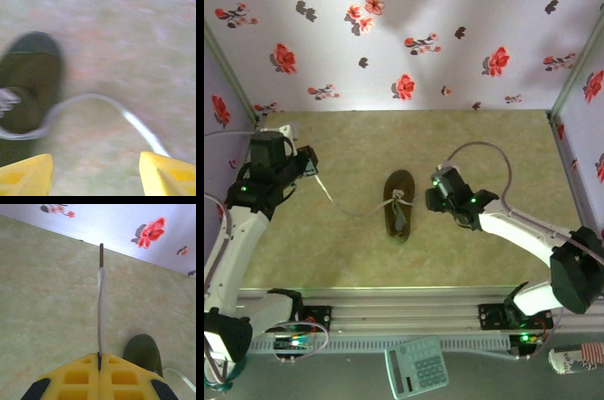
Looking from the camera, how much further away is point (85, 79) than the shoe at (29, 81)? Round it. 4 cm
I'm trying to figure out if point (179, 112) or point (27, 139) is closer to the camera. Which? Point (27, 139)
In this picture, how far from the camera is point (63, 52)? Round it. 25 cm
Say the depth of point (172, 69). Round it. 23 cm
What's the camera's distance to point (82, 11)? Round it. 27 cm
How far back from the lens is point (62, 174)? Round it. 20 cm
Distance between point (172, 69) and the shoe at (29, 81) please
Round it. 19 cm
